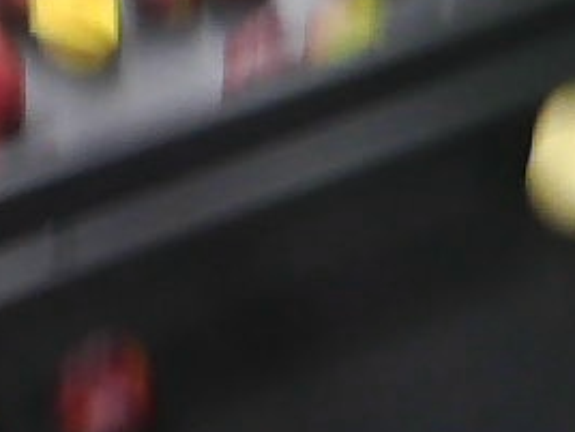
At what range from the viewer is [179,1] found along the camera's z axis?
3.537 feet

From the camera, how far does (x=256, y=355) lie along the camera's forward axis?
2.352ft

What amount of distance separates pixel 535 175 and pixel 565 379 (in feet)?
0.535

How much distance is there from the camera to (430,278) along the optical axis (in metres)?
0.752

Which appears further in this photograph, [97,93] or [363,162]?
[97,93]

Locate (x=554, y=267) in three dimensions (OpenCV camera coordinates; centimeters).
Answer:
(18.7, 3.6, 74.2)

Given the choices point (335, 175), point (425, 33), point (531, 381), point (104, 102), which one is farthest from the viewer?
point (104, 102)

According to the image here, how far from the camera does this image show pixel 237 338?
2.402 feet

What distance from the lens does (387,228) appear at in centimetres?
79.7

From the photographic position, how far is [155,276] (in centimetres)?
74.9

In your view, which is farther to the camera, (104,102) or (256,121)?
(104,102)

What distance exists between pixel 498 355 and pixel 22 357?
1.081 feet

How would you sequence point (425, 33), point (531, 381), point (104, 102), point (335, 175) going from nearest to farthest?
point (531, 381) < point (335, 175) < point (425, 33) < point (104, 102)

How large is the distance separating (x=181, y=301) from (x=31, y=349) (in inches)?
4.39

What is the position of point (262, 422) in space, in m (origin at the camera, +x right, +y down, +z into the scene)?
(-0.016, 0.133, 0.671)

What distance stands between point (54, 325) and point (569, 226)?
0.377 meters

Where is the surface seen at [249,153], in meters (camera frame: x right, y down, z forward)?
(-0.031, -0.051, 0.860)

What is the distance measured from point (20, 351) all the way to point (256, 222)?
0.625 feet

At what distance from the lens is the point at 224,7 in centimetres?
111.1

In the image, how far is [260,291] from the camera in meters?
0.764

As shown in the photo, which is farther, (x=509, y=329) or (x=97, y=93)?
(x=97, y=93)

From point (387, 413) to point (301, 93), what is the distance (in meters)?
0.294

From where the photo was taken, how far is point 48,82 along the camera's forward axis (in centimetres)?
103.5
